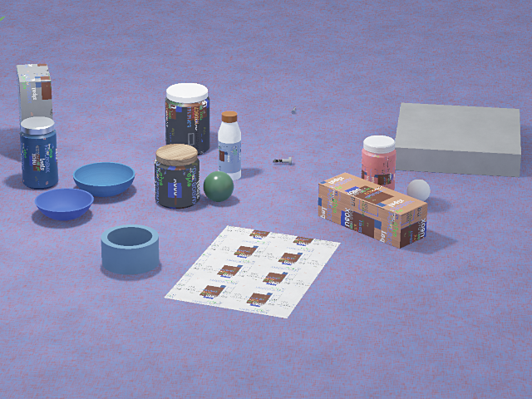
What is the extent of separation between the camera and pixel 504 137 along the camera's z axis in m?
3.131

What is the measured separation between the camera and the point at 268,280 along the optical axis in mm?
2662

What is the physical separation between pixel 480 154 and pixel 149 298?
796mm

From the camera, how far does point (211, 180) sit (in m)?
2.927

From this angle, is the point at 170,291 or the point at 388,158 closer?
the point at 170,291

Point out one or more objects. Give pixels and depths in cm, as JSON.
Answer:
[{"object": "box", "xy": [372, 209], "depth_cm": 279.7}, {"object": "bottle", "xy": [229, 145], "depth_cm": 302.0}]

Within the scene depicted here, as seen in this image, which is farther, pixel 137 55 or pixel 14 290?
pixel 137 55

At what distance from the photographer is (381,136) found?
9.587 feet

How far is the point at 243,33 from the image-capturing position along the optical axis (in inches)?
152.65

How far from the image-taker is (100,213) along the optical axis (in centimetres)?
290.6

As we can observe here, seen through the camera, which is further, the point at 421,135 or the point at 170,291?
the point at 421,135

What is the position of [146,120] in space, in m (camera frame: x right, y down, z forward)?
(-0.248, -0.165, 3.339)

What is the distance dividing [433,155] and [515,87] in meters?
0.539

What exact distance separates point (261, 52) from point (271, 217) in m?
0.930

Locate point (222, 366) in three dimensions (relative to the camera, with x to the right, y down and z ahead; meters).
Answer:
(-0.065, 0.249, 2.401)

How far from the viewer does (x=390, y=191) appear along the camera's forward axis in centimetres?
284.2

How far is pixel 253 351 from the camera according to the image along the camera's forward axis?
244.3cm

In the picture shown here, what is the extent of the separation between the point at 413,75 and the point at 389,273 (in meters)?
1.013
